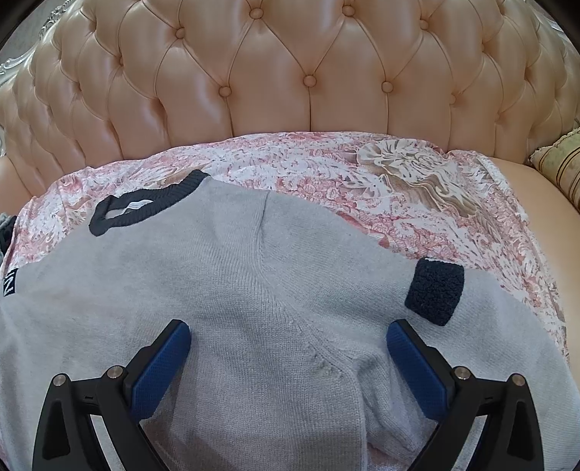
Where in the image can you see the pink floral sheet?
(368, 189)

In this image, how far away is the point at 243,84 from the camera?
32.6cm

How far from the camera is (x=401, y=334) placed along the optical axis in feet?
0.299

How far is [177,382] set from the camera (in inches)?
3.50

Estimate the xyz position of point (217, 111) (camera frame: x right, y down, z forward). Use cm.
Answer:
(-12.6, -21.9, 35.8)

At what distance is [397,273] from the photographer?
12.3 centimetres

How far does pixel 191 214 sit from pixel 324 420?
0.572ft

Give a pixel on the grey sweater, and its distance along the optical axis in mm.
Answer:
(234,281), 130 mm

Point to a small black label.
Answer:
(9,283)

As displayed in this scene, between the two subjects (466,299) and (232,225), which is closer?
(466,299)

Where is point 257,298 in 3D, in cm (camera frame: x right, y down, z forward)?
(-1.7, 3.3, 12.0)

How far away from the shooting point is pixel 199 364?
0.098 metres

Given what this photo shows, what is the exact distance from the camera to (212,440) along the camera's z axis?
0.070 metres

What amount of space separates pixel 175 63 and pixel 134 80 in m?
0.092

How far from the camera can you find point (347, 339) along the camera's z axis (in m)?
0.104

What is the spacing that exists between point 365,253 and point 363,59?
33.2 centimetres

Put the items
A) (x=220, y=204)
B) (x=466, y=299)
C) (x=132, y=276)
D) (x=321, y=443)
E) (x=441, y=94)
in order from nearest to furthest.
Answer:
(x=321, y=443)
(x=466, y=299)
(x=132, y=276)
(x=220, y=204)
(x=441, y=94)

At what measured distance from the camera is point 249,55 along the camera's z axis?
291 millimetres

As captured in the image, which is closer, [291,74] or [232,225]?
[232,225]

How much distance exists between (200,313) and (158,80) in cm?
41.2
